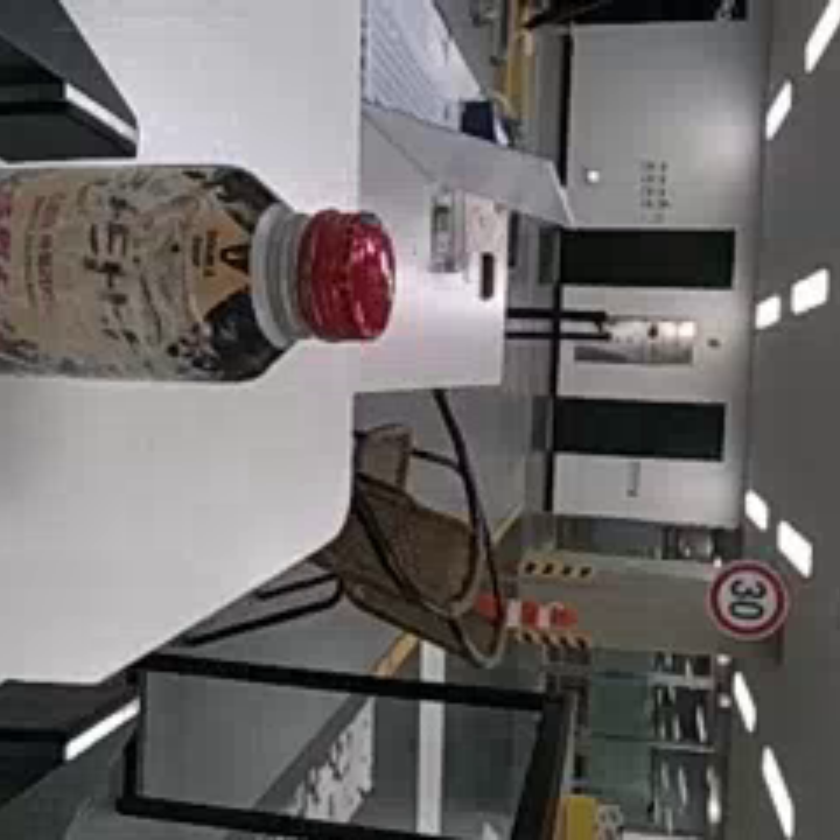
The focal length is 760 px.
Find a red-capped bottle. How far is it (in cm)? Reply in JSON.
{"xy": [127, 271], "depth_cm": 20.1}
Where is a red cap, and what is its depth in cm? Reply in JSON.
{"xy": [344, 271], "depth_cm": 20.7}
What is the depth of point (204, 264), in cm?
20.2
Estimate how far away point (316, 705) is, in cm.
283.4
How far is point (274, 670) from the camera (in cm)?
149.8
